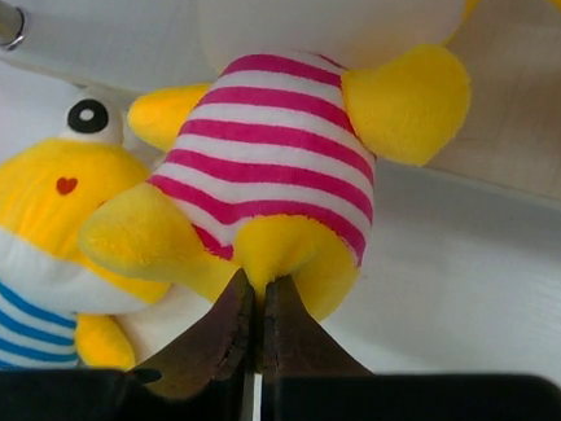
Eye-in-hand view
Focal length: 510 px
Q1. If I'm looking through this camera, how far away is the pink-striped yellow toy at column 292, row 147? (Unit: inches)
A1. roughly 6.0 inches

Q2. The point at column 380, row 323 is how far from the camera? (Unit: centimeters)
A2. roughly 27.1 centimeters

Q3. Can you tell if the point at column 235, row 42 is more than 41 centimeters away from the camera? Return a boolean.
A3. false

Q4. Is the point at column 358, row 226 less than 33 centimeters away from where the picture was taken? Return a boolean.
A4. true

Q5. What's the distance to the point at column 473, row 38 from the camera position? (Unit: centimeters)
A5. roughly 21.6 centimeters

